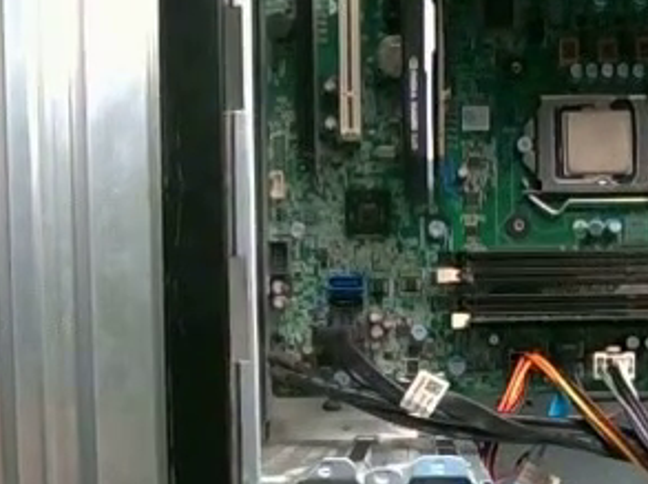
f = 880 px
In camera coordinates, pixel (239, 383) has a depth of 26.6 cm.
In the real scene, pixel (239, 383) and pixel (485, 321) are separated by 16.2 cm, point to point.
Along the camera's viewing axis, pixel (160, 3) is 27.7 cm out.
